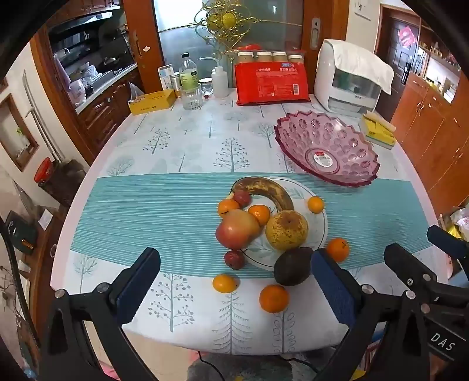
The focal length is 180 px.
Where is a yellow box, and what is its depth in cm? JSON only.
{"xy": [150, 102], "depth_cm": 58.9}
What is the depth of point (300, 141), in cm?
44.5
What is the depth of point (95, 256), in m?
0.299
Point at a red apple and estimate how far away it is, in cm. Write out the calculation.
Location: (238, 228)
Edge pixels: (227, 247), (249, 213)
Span in the image = √((249 - 227)² + (247 - 213)²) = 40 px
Real span ≈ 6.4 cm
Distance = focal length · real span / span in the image = 180 · 6.4 / 40 = 28.8 cm
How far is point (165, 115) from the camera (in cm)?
58.3
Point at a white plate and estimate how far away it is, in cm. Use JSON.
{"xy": [259, 253], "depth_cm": 30.5}
